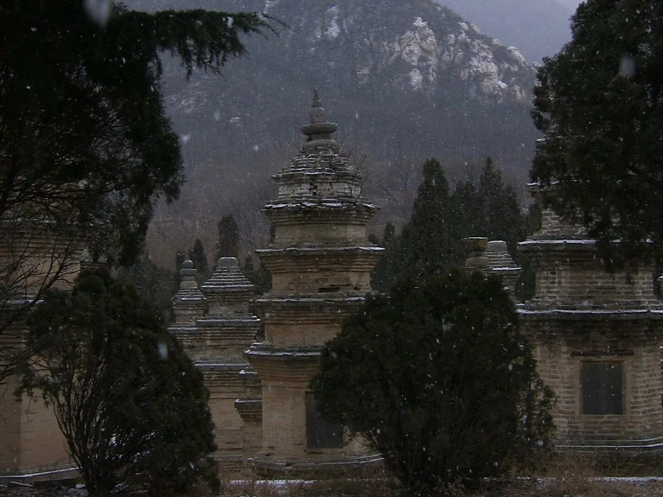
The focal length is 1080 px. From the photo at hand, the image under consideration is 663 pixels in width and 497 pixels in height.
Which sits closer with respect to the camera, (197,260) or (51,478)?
(51,478)

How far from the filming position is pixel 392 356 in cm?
1254

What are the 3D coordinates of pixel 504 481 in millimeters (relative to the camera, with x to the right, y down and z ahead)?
(2128, 2858, 13129)

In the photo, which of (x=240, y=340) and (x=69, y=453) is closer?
(x=69, y=453)

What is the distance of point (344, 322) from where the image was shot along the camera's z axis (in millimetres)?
13176

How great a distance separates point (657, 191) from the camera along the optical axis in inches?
546

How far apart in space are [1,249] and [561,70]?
840 cm

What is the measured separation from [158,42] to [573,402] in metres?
9.26

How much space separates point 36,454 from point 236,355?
41.2 ft

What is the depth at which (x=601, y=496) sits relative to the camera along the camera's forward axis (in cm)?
1252

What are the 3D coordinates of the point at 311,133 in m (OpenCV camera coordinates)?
(-0.36, -2.15, 20.14)

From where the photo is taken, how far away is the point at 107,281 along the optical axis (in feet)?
43.1

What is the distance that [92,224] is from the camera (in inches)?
540

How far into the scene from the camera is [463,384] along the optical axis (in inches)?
496

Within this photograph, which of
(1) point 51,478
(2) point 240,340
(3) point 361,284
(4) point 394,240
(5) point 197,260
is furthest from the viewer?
(5) point 197,260

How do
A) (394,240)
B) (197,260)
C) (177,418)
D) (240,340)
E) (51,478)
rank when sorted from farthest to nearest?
(197,260), (394,240), (240,340), (51,478), (177,418)

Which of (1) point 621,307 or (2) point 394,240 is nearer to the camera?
(1) point 621,307

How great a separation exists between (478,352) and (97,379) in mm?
4410

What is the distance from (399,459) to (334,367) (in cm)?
133

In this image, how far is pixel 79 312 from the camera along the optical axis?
1241 centimetres

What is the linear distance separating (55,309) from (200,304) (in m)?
22.1

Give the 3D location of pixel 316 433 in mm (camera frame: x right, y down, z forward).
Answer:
(-270, 3251, 18932)

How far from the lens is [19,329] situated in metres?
15.6
